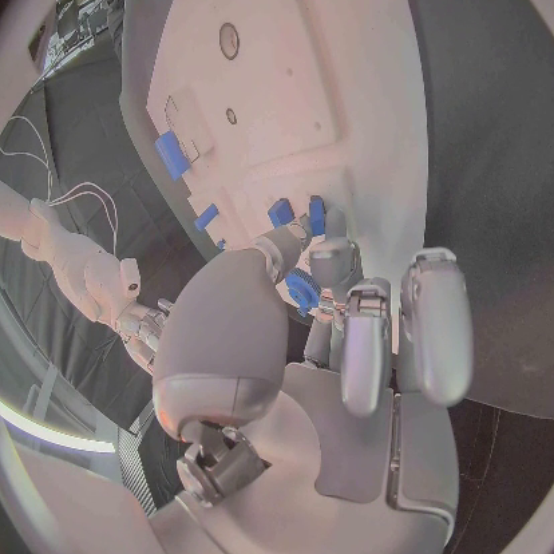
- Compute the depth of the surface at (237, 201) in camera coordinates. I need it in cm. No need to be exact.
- 23 cm
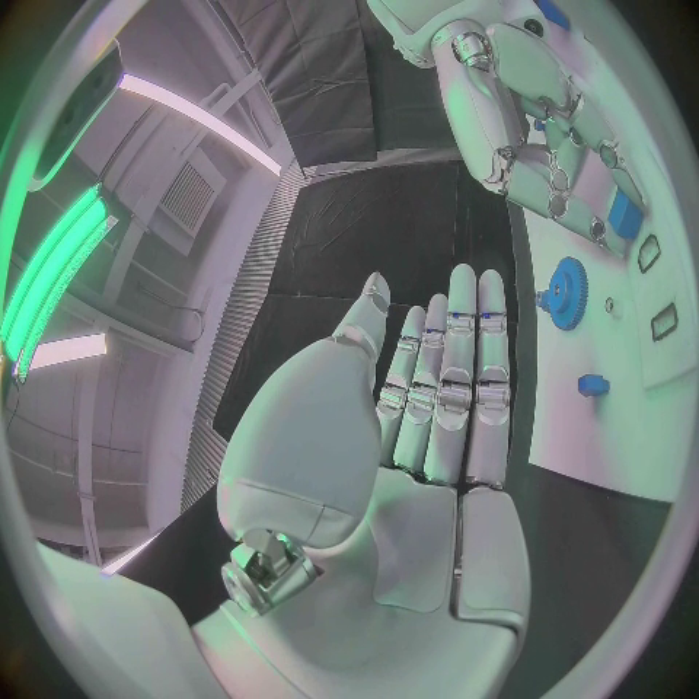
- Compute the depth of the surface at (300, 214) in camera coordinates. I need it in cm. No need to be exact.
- 117 cm
